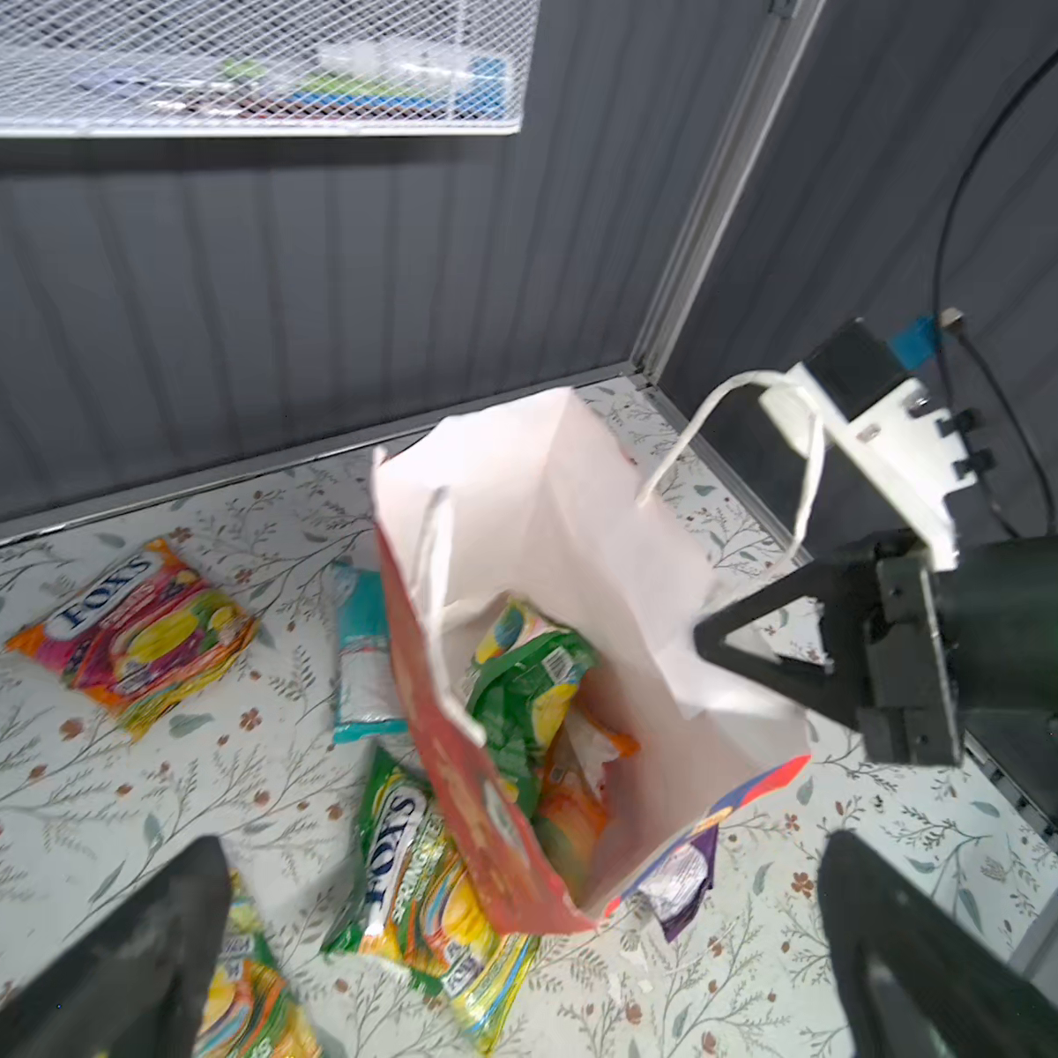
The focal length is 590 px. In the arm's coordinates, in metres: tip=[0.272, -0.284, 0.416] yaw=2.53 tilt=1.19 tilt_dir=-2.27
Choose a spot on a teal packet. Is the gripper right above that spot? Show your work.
Teal packet: at (361, 660)
Spot straight below the gripper: (396, 1024)
Offset right in the picture: about -0.060 m
Offset up in the picture: about 0.222 m
Picture right, in the arm's axes = (cos(yaw), sin(yaw)) = (cos(2.53), sin(2.53)) = (-0.819, 0.574)
Picture up, in the arm's axes = (-sin(yaw), cos(yaw)) = (-0.574, -0.819)
Move = offset right * picture right + offset up * picture up = -0.060 * (-0.819, 0.574) + 0.222 * (-0.574, -0.819) = (-0.078, -0.216) m
New position = tip + move = (0.272, -0.284) + (-0.078, -0.216) = (0.194, -0.500) m
Distance to move = sqrt((-0.078)^2 + (-0.216)^2) = 0.230 m
Lined up (within 0.02 m)? 0.230 >= 0.02, so no
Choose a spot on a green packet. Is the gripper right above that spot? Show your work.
Green packet: at (527, 696)
Spot straight below the gripper: (396, 1024)
Offset right in the picture: about 0.059 m
Offset up in the picture: about 0.154 m
Picture right, in the arm's axes = (cos(yaw), sin(yaw)) = (cos(2.53), sin(2.53)) = (-0.819, 0.574)
Picture up, in the arm's axes = (-sin(yaw), cos(yaw)) = (-0.574, -0.819)
Move = offset right * picture right + offset up * picture up = 0.059 * (-0.819, 0.574) + 0.154 * (-0.574, -0.819) = (-0.137, -0.092) m
New position = tip + move = (0.272, -0.284) + (-0.137, -0.092) = (0.135, -0.376) m
Distance to move = sqrt((-0.137)^2 + (-0.092)^2) = 0.165 m
Lined up (within 0.02 m)? 0.165 >= 0.02, so no
